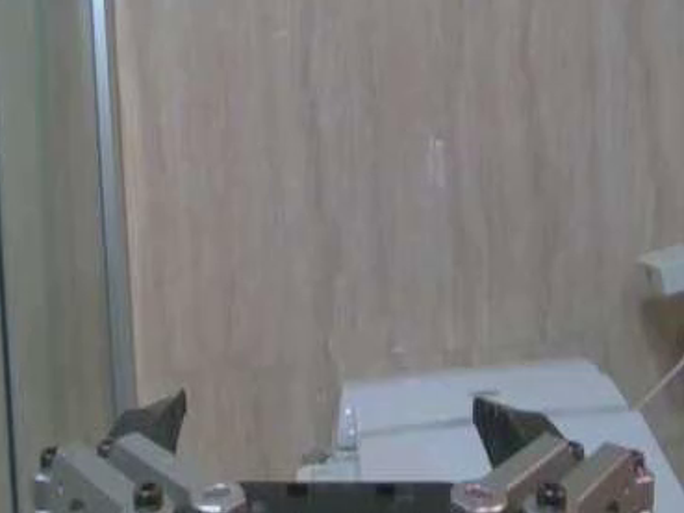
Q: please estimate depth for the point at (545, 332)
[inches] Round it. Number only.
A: 43
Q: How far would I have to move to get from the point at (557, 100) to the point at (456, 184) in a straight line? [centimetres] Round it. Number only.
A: 21
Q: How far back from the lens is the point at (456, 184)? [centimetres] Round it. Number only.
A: 109
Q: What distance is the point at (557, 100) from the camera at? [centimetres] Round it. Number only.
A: 110
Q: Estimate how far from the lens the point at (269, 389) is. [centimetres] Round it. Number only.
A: 107
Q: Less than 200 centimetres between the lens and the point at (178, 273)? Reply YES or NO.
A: YES.
